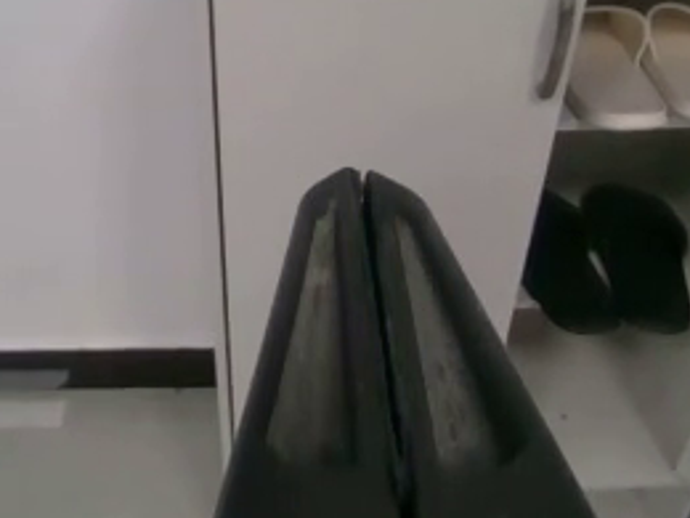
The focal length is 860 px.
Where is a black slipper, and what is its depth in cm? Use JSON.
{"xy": [640, 240], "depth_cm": 84.5}
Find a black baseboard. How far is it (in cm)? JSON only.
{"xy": [115, 367], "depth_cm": 111.4}
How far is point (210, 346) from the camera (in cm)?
111.0
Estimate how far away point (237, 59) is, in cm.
53.4
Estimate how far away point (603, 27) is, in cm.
73.7
